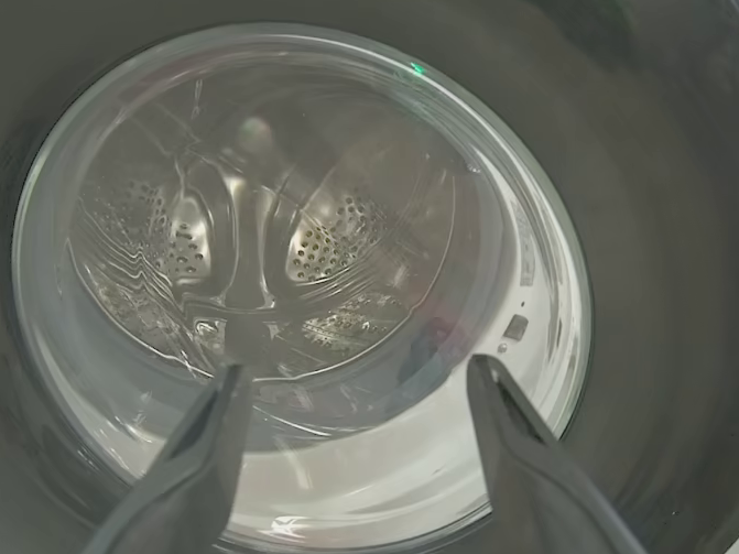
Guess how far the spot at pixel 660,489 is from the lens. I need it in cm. About 25.6 centimeters from the camera.
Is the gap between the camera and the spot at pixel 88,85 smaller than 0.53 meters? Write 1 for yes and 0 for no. 1
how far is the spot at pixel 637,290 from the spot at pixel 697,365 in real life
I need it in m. ~0.041 meters
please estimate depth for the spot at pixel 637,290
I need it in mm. About 239 millimeters.
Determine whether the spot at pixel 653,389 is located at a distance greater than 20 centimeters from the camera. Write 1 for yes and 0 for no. 1
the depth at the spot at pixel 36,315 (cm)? I'd estimate 29.8 centimeters.
